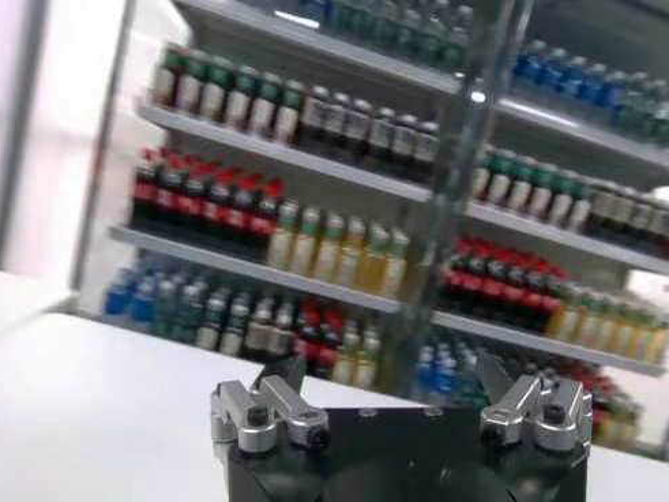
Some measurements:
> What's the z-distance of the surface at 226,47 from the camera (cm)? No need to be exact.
Approximately 160 cm.
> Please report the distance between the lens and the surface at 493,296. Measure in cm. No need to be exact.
The surface at 493,296 sits about 145 cm away.
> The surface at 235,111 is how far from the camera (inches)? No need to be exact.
About 53 in.
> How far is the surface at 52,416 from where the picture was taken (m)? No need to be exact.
0.40 m, roughly.
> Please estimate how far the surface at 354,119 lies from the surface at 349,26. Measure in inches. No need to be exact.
The distance is about 11 in.
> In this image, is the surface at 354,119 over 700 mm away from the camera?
yes
